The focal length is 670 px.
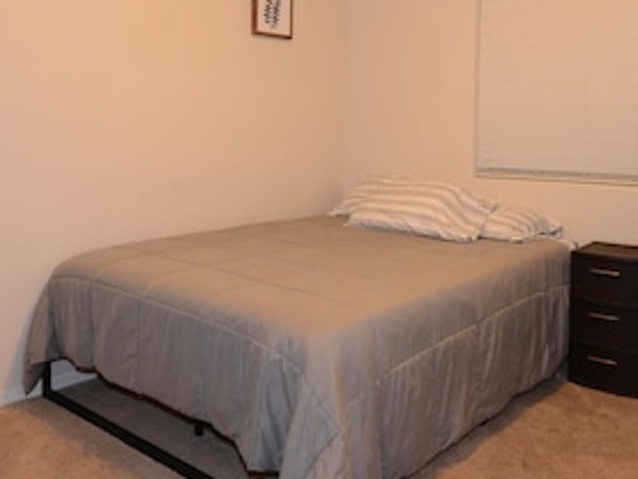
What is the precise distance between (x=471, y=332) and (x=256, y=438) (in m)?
0.93

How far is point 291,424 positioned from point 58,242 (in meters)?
1.64

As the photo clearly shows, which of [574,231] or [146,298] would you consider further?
[574,231]

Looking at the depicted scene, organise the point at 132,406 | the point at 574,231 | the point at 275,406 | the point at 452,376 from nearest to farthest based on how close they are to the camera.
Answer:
the point at 275,406 → the point at 452,376 → the point at 132,406 → the point at 574,231

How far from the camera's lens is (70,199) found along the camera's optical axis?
3065mm

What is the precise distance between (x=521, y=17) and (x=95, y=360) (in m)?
2.84

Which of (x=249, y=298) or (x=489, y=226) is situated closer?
(x=249, y=298)

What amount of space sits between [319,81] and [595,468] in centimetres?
276

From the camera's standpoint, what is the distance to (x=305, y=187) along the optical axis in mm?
4340

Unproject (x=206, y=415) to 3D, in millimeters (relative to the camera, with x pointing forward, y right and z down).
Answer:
(2312, -377, 574)

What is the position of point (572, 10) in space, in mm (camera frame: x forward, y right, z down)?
(3522, 1362, -1238)

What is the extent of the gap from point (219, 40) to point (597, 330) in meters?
2.43

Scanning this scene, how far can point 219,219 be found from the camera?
378cm

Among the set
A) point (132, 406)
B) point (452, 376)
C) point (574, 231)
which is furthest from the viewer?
point (574, 231)

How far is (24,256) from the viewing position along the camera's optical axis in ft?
9.68

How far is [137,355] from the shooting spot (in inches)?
100.0

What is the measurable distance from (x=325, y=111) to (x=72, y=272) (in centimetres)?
213

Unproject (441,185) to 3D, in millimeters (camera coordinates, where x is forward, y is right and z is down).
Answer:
(3683, 666, -307)

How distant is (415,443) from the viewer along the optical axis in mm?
2292

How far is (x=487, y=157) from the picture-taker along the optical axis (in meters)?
3.97

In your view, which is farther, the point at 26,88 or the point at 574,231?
the point at 574,231

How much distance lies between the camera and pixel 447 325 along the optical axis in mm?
2431

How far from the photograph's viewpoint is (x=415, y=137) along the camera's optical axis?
13.9ft
